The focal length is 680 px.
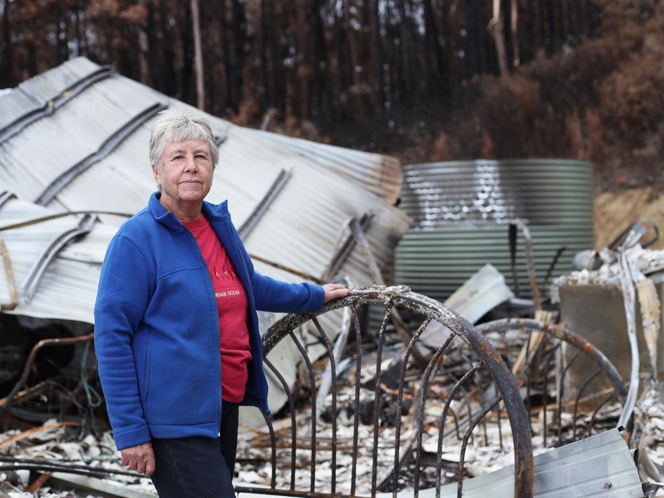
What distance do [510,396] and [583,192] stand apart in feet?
21.4

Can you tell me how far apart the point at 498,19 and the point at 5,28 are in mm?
12439

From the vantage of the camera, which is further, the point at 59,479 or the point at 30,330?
the point at 30,330

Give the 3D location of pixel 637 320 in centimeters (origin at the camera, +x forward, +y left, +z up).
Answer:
(414, -187, -44)

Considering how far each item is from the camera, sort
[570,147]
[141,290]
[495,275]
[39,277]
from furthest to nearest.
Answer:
[570,147] > [495,275] > [39,277] > [141,290]

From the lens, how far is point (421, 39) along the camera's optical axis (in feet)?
67.4

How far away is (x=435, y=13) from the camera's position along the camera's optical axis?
67.3 ft

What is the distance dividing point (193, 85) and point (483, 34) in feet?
26.9

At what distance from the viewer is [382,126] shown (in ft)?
58.2

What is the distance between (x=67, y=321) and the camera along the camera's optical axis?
426 cm

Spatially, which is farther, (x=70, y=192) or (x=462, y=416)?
(x=70, y=192)

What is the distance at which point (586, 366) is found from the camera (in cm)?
444

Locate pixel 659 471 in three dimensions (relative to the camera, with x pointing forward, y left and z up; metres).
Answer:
(2.86, -1.38, -0.94)

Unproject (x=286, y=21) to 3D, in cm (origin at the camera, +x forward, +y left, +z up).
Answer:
(2020, 134, 678)

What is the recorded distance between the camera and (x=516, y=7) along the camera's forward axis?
780 inches

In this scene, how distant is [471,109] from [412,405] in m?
13.1

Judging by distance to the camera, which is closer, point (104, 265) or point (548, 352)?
point (104, 265)

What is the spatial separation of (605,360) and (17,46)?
60.2ft

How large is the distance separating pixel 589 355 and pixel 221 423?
2051 mm

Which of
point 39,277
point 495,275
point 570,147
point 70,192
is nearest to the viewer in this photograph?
point 39,277

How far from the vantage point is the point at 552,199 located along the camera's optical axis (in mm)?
7668

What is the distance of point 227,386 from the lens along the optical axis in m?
1.97

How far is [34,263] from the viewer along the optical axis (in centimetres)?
400
